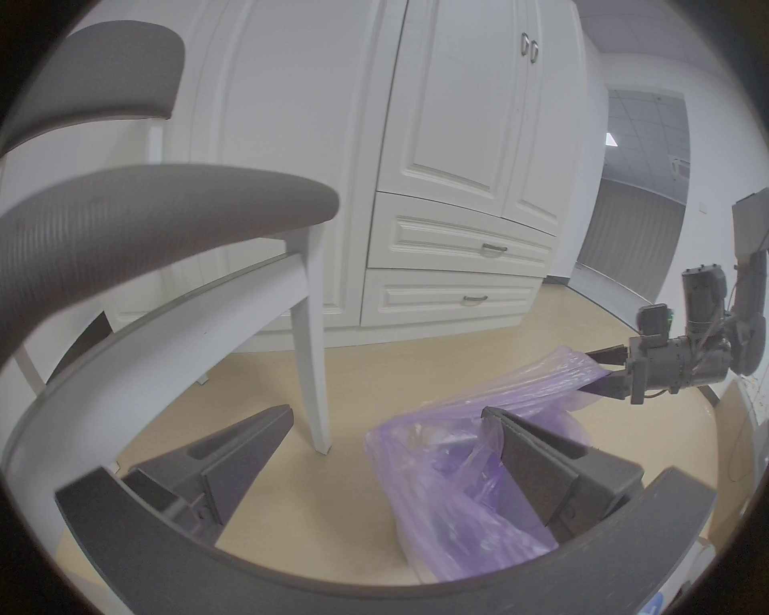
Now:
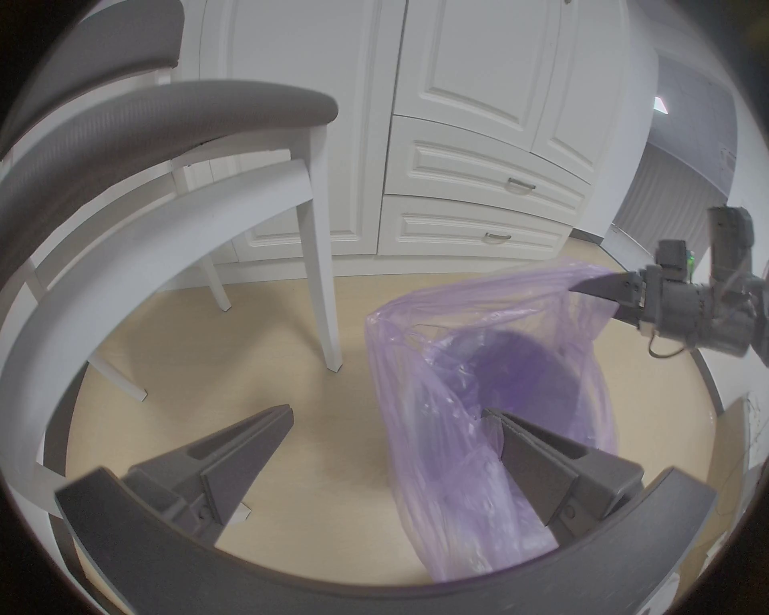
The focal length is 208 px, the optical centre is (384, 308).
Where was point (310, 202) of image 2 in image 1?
[306, 299]
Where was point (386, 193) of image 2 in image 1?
[369, 267]
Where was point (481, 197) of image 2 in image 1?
[458, 264]
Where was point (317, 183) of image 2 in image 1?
[312, 277]
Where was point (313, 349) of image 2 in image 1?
[299, 429]
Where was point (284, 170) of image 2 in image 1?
[281, 269]
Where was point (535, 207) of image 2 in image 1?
[508, 267]
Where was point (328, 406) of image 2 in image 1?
[321, 491]
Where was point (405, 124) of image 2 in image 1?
[388, 200]
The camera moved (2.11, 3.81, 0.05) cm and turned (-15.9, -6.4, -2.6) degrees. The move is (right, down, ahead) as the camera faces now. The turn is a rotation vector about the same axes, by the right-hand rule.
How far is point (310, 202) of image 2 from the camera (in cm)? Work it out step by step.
Same point in image 1: (306, 299)
Lens distortion: too large to triangulate
Estimated depth ≈ 18.0 cm
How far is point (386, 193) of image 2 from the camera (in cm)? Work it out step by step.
Same point in image 1: (369, 267)
Lens distortion: too large to triangulate
Estimated depth ≈ 47.0 cm
